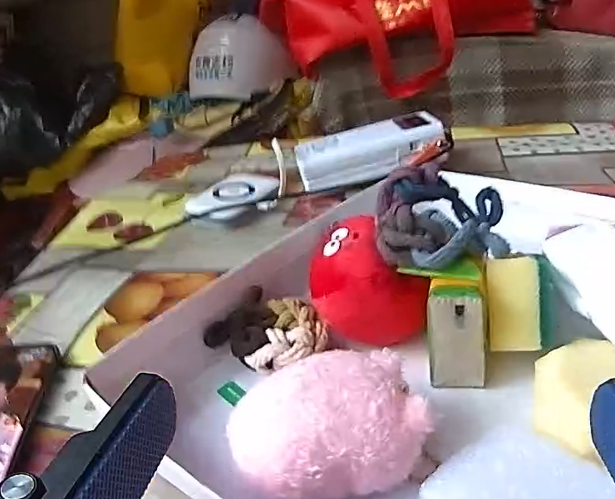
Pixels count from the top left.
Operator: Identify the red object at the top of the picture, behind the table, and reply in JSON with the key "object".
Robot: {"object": "bag"}
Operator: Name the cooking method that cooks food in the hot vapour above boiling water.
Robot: Steaming
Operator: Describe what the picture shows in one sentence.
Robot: A white open box holding soft toys, knotted rope and sponges sits on a table with a colourful food-patterned cover, with bags and other household things behind it.
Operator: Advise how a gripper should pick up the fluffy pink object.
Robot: Close the jaws gently around its middle, since it looks soft and will squash under pressure, and lift it straight up.
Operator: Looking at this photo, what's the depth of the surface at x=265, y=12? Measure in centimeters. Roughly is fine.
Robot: 78 cm.
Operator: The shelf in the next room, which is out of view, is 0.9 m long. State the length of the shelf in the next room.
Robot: The shelf in the next room is 0.9 m long.
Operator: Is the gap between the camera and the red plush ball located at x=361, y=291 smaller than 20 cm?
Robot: No.
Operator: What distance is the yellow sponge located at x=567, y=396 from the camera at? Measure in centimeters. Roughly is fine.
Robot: 17 cm.
